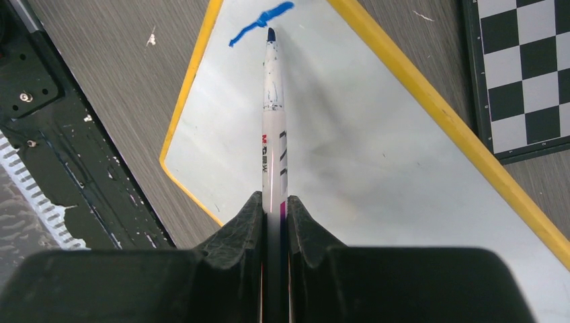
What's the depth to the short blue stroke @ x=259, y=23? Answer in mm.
127 millimetres
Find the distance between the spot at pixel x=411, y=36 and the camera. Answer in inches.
12.3 inches
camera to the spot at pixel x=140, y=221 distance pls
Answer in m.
0.360 metres
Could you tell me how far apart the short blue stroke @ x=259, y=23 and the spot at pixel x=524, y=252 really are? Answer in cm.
15.3 centimetres
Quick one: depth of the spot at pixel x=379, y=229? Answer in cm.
17.4 centimetres
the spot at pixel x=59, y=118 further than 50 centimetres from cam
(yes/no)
no
